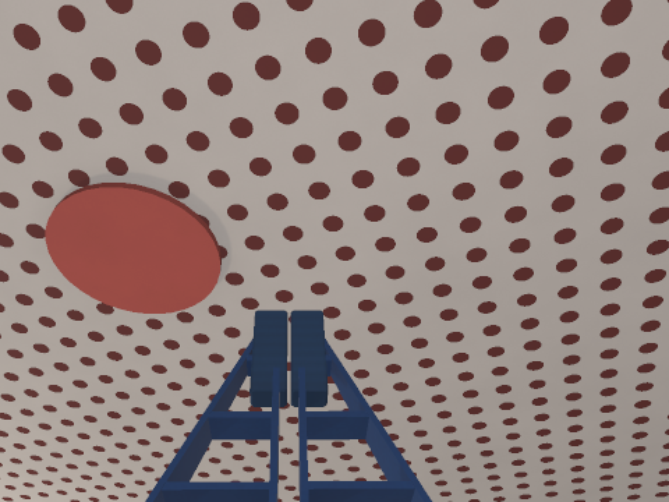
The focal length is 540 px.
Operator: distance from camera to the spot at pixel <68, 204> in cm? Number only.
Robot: 26.0
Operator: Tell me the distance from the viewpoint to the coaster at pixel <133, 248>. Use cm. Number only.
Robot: 28.0
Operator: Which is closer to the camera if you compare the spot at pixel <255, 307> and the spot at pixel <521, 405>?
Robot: spot at pixel <255, 307>
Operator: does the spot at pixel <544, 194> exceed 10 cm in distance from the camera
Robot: Yes
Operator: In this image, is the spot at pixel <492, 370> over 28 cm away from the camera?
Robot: Yes
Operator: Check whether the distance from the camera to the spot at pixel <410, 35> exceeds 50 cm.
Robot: No
